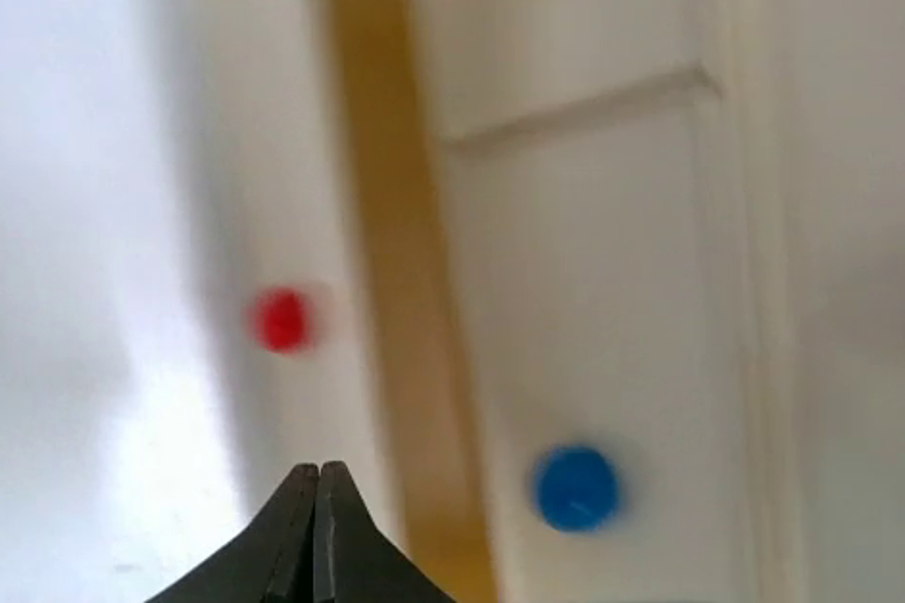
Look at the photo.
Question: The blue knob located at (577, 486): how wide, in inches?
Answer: 0.7 inches

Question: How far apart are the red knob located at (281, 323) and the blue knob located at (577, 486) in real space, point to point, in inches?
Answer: 3.6 inches

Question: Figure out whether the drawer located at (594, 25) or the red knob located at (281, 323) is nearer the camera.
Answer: The drawer

